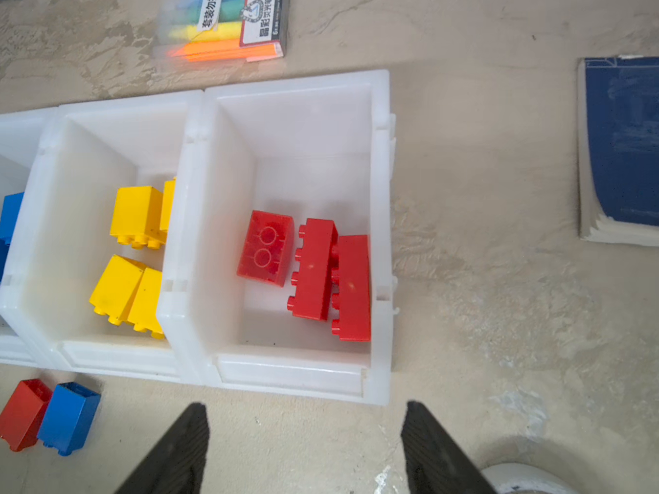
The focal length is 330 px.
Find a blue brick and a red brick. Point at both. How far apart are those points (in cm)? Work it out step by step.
Blue brick: at (69, 417), depth ~ 25.6 cm
Red brick: at (22, 414), depth ~ 26.6 cm
Difference in the image plane ~ 4.5 cm
Depth difference = 26.6 - 25.6 = 1.0 cm
Total distance = sqrt(difference in the image plane**2 + depth difference**2) = sqrt(4.5**2 + 1.0**2) = 4.6 cm
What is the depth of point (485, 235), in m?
0.236
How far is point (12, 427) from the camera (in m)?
0.265
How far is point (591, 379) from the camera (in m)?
0.203
